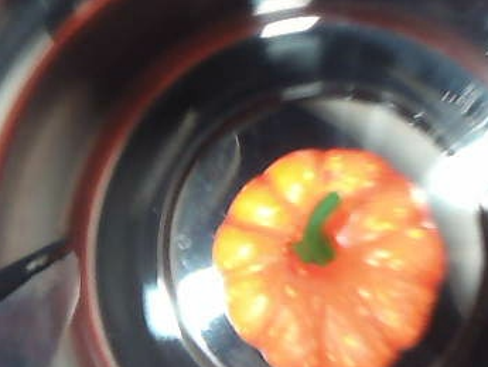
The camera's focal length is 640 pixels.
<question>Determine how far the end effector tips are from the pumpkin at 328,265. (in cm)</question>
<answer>~6.3 cm</answer>
